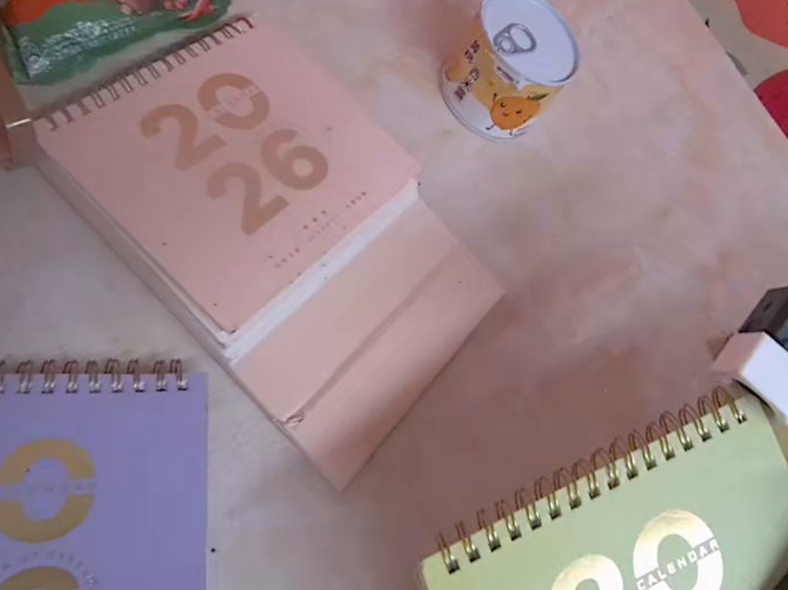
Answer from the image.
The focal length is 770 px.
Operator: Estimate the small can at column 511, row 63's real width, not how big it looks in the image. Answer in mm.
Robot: 63 mm wide.
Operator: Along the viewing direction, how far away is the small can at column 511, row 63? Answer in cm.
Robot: Depth: 47.4 cm.
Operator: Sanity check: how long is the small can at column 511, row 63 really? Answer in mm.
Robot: I'd say 94 mm.
